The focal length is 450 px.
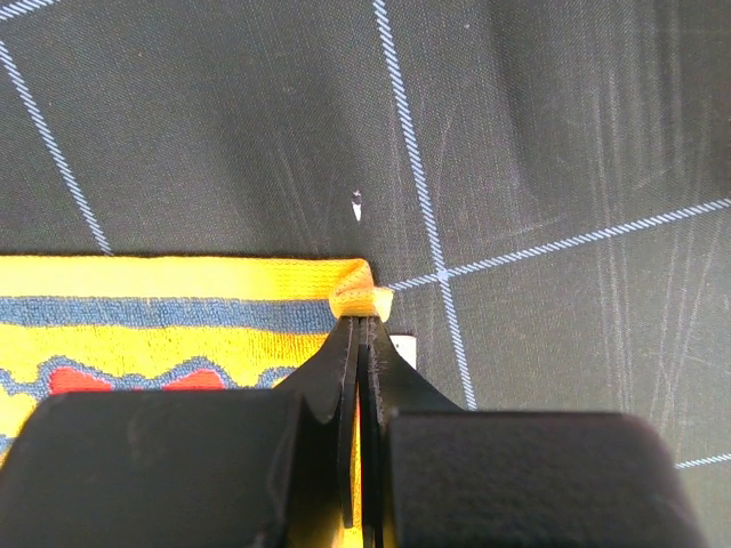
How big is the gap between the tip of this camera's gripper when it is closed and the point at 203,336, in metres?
0.055

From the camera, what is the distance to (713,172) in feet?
0.443

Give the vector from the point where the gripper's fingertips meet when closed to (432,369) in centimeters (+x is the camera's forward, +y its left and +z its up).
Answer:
(1.4, -2.6, -1.7)

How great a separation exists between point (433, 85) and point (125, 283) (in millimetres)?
117

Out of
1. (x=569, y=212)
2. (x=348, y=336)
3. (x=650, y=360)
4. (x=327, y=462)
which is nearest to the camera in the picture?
(x=327, y=462)

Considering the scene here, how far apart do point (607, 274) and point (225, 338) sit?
13.1 centimetres

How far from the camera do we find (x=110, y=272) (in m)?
0.148

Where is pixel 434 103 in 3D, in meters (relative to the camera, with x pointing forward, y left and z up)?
(0.129, -0.019, 0.049)

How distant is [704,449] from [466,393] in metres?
0.101

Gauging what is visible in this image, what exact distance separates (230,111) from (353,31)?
0.042 metres

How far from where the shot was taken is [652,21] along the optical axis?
0.120 m

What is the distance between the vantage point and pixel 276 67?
0.411ft

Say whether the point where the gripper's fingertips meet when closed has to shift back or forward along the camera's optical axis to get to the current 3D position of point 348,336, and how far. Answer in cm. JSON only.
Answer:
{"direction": "back", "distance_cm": 2.9}

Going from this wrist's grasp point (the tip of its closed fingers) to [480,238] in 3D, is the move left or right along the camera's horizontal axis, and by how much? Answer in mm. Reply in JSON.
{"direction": "right", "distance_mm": 39}

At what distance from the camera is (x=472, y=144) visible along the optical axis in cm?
13.3

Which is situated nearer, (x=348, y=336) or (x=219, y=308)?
(x=348, y=336)

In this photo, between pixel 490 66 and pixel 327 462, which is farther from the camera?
pixel 490 66

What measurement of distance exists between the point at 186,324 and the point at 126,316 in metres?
0.021

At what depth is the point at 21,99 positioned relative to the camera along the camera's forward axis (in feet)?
0.423

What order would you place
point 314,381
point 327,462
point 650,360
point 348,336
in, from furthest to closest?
point 650,360 → point 348,336 → point 314,381 → point 327,462

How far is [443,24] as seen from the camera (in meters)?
0.121

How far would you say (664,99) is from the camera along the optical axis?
0.127 meters

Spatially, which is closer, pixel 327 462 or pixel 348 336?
pixel 327 462

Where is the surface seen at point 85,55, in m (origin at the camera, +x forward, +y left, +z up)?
(0.124, 0.079, 0.061)

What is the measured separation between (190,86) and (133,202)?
0.041m

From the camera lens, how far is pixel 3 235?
0.475 ft

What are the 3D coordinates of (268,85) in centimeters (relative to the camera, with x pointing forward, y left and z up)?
(12.7, 2.8, 5.4)
